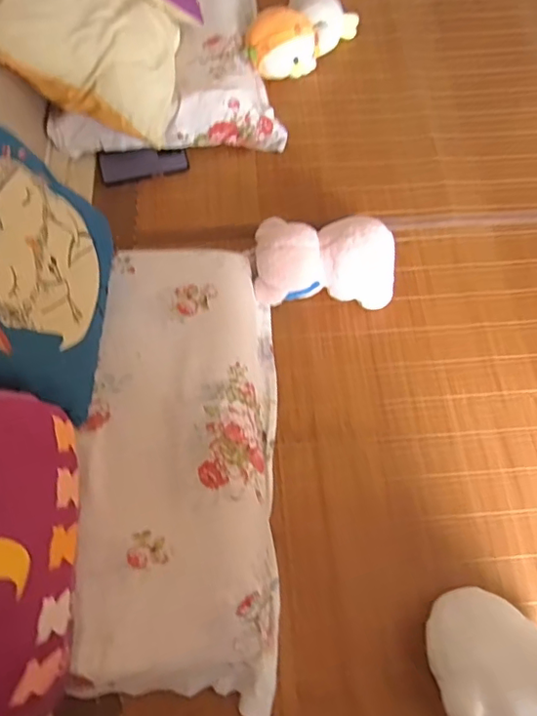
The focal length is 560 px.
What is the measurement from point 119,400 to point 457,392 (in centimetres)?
52.1

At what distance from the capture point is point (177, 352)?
820 mm

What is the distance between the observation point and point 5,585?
53.4 centimetres

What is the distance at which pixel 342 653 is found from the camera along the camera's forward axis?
2.440ft

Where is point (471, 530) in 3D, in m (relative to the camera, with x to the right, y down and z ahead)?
(0.288, 0.243, 0.807)

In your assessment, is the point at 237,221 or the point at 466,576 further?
the point at 237,221

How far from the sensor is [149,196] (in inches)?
39.92

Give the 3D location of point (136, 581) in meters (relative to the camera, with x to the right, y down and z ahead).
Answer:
(-0.164, 0.276, 0.709)

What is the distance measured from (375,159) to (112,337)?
61.3 centimetres

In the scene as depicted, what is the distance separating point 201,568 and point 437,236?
2.241 feet

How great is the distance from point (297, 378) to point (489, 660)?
1.449 feet

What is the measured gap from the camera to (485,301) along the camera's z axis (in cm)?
93.5

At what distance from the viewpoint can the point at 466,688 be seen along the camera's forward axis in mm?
648

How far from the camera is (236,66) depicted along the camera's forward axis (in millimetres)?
1055

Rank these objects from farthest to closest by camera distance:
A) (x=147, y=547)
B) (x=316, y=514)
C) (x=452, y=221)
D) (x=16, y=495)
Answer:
(x=452, y=221) > (x=316, y=514) > (x=147, y=547) > (x=16, y=495)

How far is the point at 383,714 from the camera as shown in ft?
2.38

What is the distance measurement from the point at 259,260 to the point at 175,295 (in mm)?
149

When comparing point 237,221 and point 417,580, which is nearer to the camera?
point 417,580

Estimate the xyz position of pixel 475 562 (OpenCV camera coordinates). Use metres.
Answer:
(0.287, 0.283, 0.792)

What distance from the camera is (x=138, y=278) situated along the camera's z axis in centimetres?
85.8

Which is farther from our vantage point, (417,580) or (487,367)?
(487,367)

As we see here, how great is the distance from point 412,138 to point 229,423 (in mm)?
693

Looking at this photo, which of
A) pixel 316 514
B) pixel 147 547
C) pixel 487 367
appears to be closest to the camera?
pixel 147 547
